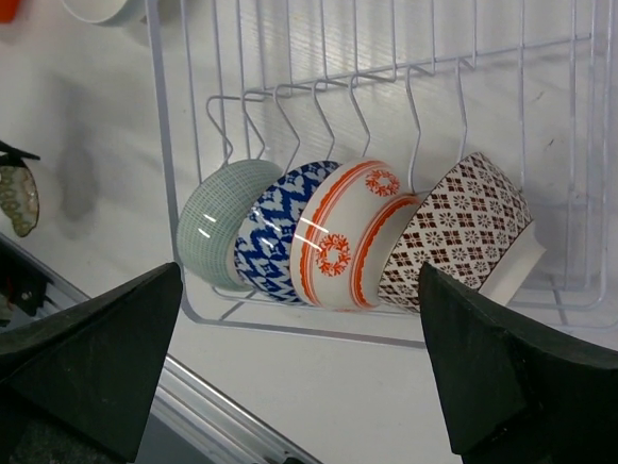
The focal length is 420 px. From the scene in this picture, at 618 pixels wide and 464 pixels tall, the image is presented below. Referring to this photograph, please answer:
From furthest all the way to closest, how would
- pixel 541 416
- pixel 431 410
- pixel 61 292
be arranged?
pixel 61 292 > pixel 431 410 > pixel 541 416

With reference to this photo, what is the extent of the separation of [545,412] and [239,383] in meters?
0.44

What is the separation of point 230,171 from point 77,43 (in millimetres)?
342

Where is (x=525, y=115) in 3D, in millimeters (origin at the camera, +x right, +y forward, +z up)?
(163, 308, 88)

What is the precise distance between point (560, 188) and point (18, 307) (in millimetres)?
706

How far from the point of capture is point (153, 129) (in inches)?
18.21

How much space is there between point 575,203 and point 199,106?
35.4cm

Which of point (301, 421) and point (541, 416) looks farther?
point (301, 421)

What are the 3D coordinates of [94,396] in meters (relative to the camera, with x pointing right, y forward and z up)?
(-0.048, 0.094, -0.037)

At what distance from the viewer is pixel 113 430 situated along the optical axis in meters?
0.10

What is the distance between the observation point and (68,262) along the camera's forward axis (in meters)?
0.56

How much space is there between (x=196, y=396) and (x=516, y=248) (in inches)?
16.37

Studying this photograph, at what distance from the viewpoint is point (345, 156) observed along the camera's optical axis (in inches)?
14.70

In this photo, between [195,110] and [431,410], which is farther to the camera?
[195,110]

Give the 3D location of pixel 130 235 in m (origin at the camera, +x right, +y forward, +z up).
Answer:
(-0.216, 0.506, -0.004)

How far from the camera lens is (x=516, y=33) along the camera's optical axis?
0.30m

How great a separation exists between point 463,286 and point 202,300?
1.294ft

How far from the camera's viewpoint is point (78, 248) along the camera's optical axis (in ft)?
1.81

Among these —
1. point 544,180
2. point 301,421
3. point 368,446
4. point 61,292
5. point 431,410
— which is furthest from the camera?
point 61,292

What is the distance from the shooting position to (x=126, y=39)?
1.504ft

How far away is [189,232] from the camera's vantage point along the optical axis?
0.990 feet

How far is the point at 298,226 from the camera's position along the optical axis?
0.846ft

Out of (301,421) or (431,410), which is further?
(301,421)
